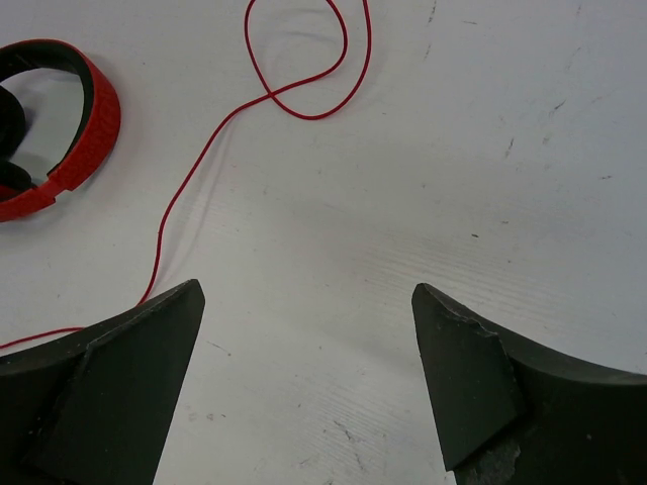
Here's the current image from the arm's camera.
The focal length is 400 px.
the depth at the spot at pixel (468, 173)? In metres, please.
0.285
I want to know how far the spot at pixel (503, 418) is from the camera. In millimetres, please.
78
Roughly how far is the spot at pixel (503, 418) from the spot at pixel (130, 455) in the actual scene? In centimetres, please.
8.9
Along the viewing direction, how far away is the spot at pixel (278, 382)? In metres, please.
0.289
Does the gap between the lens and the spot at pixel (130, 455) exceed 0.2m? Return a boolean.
False
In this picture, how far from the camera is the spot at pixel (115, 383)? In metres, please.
0.091
